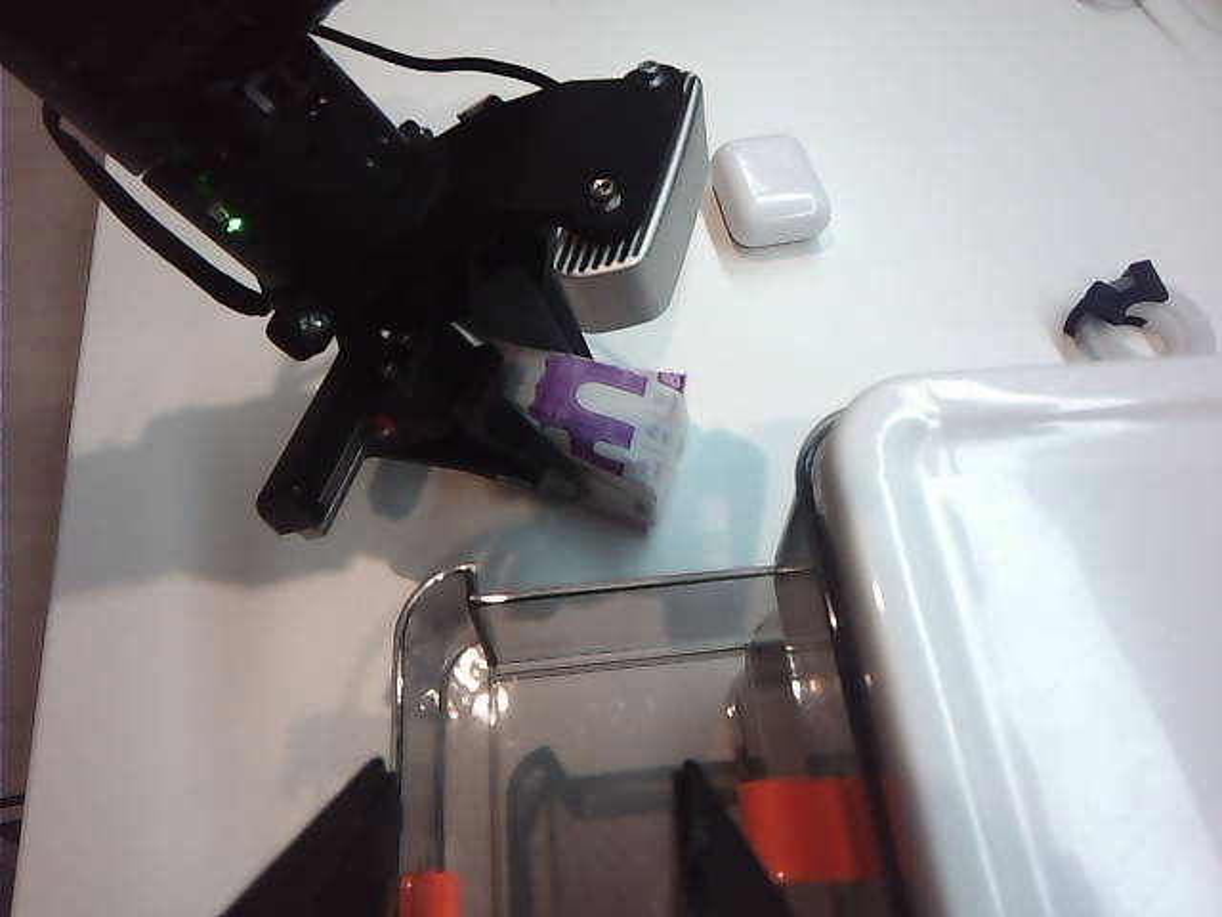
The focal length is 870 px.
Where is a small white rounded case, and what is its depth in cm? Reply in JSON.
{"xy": [772, 188], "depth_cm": 36.9}
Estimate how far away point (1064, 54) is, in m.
0.45
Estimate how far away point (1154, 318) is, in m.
0.35
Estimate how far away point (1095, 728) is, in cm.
12.1
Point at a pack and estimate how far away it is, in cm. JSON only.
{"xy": [615, 425], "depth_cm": 26.5}
